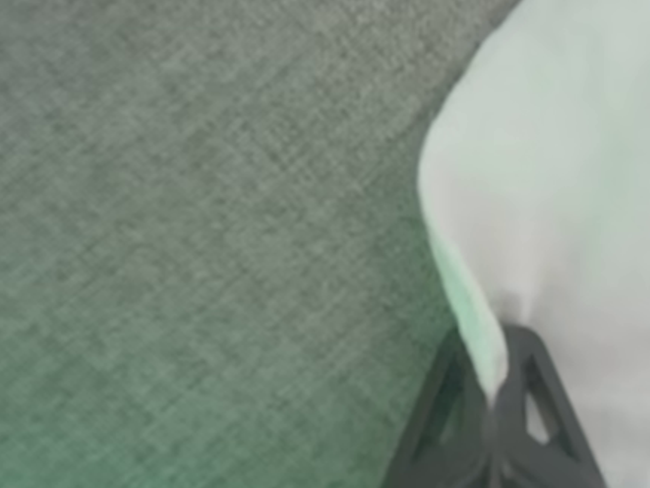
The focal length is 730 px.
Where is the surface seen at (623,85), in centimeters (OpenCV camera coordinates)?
(4.0, -2.2, 9.4)

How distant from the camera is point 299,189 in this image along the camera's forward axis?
0.312ft

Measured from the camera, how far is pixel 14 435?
0.310ft

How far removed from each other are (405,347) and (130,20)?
0.173ft

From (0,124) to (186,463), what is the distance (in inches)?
1.80

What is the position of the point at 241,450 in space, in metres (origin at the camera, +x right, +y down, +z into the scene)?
(-0.010, 0.025, 0.094)

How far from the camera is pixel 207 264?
0.311ft

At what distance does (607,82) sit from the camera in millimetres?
94

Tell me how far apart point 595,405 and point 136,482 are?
57mm

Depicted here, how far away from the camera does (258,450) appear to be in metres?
0.09

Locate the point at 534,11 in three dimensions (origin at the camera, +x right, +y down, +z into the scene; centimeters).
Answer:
(2.8, -3.2, 9.5)

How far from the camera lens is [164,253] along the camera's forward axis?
0.311 ft

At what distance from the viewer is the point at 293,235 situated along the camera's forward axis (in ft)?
0.31

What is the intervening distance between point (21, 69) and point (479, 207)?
0.06 metres

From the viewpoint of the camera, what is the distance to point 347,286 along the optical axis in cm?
9.5

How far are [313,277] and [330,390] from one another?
1.4 centimetres

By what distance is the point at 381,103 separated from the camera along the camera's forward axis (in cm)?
9.6
